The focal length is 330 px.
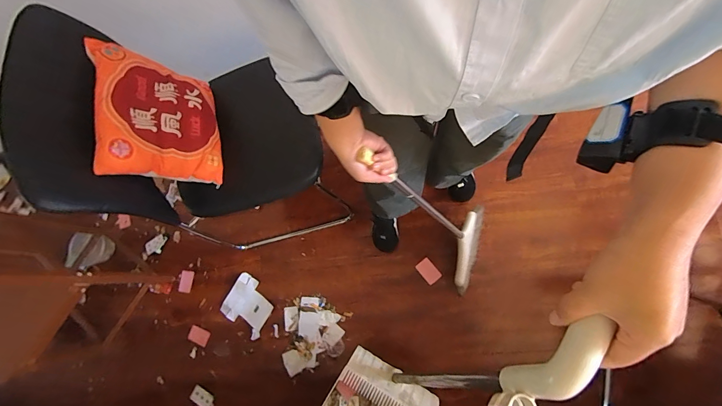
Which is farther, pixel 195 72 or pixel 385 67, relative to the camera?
pixel 195 72

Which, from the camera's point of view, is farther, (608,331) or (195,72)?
(195,72)

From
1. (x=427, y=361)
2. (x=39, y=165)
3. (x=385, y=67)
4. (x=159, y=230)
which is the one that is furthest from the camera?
(x=159, y=230)

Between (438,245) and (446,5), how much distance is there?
1.05 meters

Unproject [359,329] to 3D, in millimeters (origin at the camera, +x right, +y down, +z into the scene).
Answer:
(-6, 442, 1165)

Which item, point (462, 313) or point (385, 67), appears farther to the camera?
point (462, 313)

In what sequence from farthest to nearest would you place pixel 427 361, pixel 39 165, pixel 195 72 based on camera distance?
pixel 427 361
pixel 195 72
pixel 39 165

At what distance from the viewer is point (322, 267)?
1.24 meters

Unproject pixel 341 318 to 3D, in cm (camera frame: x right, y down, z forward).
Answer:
(-6.9, 41.0, 118.5)

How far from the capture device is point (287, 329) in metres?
1.21

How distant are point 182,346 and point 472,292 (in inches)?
42.80

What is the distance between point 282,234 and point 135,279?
1.743 feet

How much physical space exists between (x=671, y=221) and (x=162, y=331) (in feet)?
4.98

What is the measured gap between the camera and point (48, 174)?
2.248ft

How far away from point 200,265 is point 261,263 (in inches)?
9.88

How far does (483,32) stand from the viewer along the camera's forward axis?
8.08 inches

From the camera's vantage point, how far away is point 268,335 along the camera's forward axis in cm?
121.1

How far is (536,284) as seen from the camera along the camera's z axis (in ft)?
3.51

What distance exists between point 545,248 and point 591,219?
0.17 m

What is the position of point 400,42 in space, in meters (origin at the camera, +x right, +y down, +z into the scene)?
(0.027, -0.109, 0.226)

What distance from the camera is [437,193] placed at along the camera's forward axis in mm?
1198

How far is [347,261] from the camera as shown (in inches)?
48.34

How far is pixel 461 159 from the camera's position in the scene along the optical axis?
0.78m
